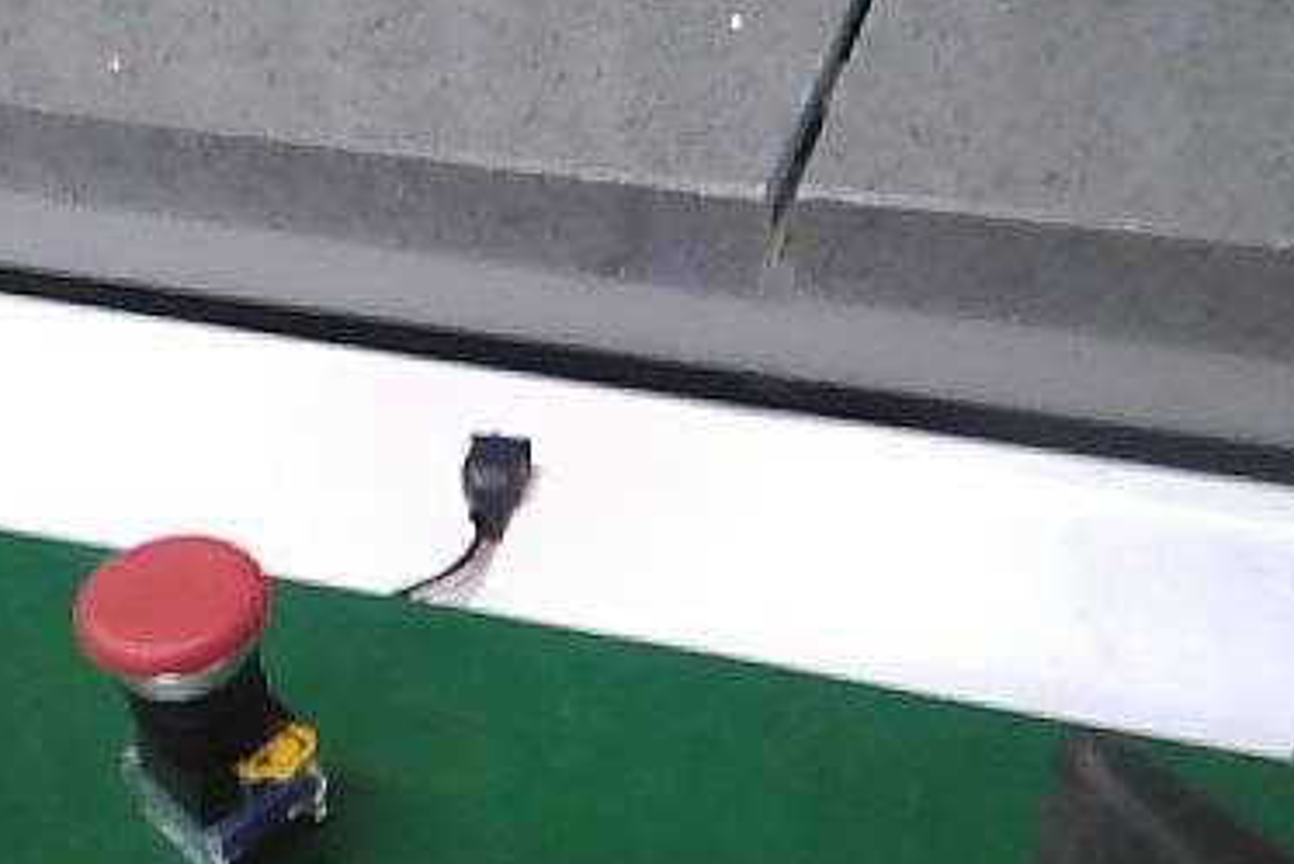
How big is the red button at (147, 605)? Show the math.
True size ≈ 3.6 cm
Edge pixels: (78, 605), (268, 605)
Apparent size = 268 − 78 = 190 px
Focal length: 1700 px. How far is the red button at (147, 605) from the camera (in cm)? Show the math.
Depth = focal length × true size / apparent size = 1700 × 3.6 / 190 = 32.2 cm
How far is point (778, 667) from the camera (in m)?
0.401
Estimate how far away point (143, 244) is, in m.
0.638
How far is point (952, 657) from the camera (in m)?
0.492
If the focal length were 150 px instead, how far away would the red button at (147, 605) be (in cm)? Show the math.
Depth = focal length × true size / apparent size = 150 × 3.6 / 190 = 2.8 cm
